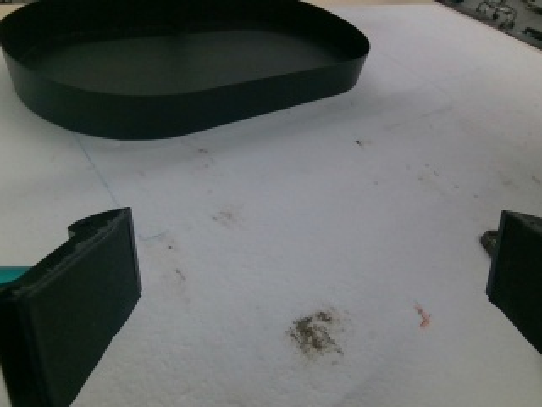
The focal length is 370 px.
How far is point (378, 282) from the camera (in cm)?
18.4
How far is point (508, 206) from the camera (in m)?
0.26
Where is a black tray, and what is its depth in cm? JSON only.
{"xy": [132, 70], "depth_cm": 27.8}
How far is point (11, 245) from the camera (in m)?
0.16
